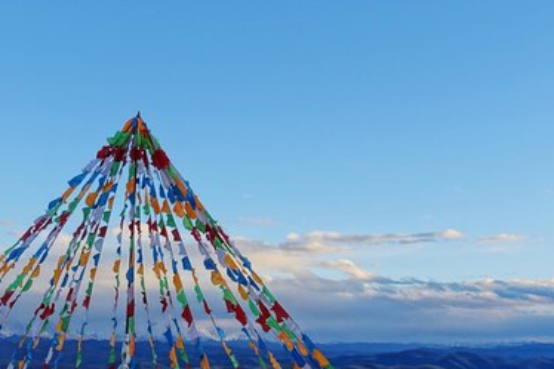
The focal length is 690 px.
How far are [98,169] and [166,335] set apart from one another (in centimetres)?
516

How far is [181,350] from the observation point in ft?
65.6

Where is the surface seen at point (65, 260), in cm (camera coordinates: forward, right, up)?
(1897, -589, -211)

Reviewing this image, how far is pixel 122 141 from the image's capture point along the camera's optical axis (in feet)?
63.7

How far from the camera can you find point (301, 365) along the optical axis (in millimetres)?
18279

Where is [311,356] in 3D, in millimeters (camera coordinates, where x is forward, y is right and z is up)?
(18000, 903, -4507)

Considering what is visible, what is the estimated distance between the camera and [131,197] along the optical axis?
1963 centimetres

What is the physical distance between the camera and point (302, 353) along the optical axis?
17.8 m

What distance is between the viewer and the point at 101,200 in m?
19.3

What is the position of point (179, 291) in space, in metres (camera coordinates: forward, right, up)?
(18.59, -2.65, -2.90)

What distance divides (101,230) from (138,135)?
2914 millimetres

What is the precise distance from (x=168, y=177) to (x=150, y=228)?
5.22ft

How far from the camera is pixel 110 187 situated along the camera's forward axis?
19.4 m

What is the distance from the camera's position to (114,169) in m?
19.5

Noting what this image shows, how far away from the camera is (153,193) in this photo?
19548 millimetres
